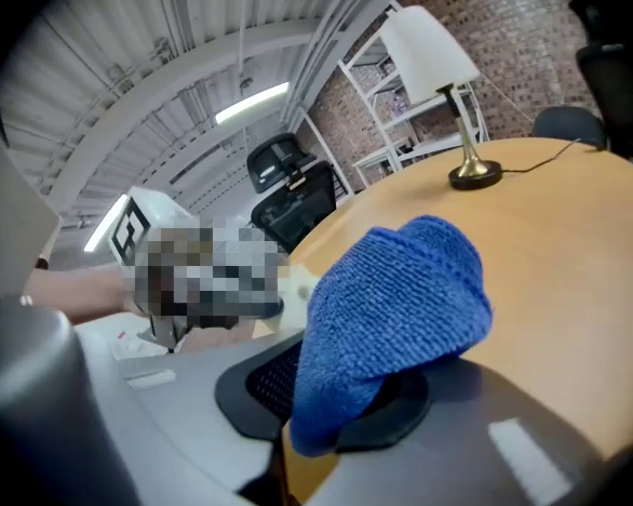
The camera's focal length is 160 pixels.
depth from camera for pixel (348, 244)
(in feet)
1.3

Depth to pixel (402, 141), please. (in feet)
6.1

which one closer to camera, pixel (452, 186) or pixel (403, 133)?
pixel (452, 186)

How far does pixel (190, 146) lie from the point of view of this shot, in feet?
7.8

